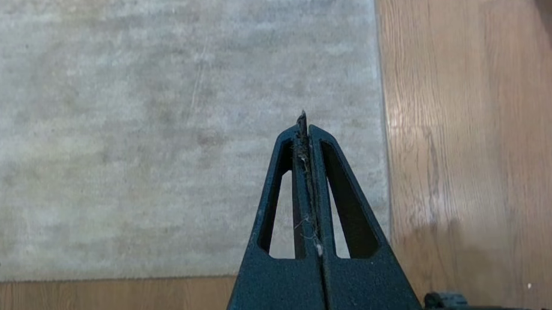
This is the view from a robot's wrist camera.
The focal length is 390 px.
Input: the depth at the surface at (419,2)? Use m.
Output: 1.014
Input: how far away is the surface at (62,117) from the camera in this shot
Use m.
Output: 1.002
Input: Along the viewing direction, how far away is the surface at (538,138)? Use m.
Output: 0.940
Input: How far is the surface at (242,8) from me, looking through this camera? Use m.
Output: 1.024
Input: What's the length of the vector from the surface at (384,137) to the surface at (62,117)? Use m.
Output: 0.819
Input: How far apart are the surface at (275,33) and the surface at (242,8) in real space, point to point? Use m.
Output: 0.115
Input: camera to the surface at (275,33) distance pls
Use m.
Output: 1.007
